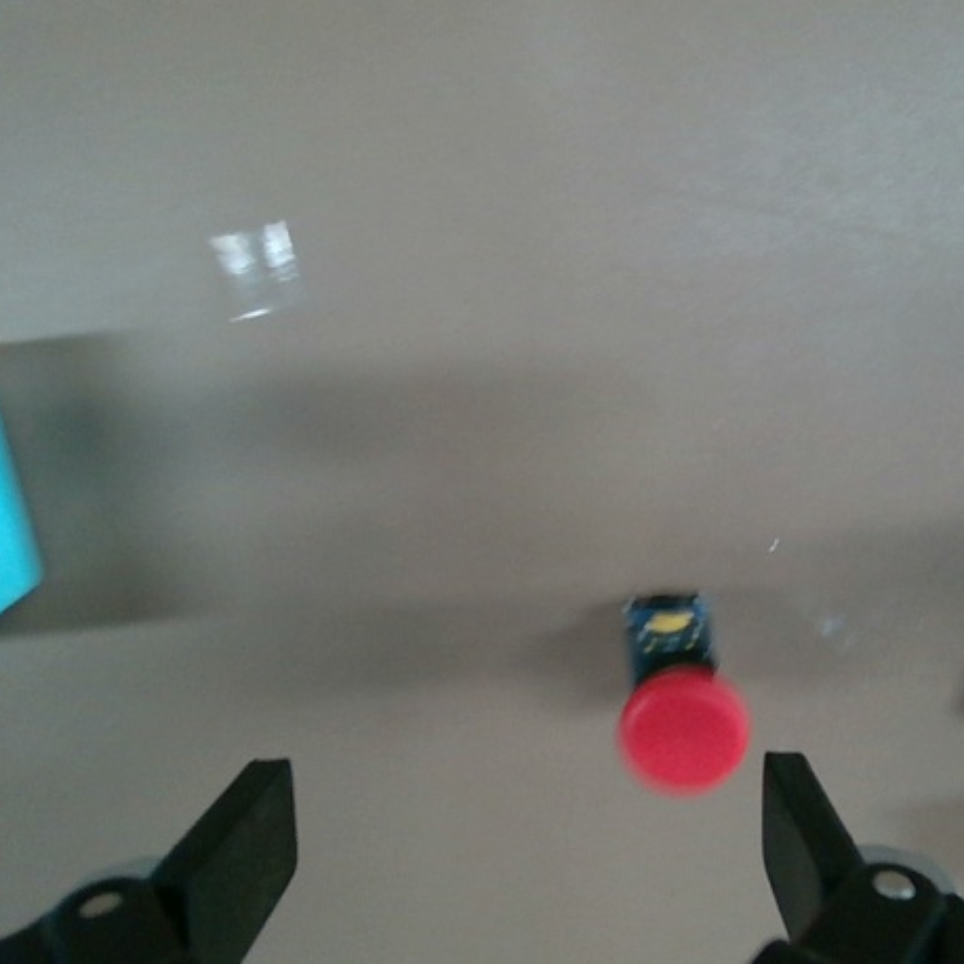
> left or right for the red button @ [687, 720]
right
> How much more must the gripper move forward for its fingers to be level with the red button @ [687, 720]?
7.4 centimeters
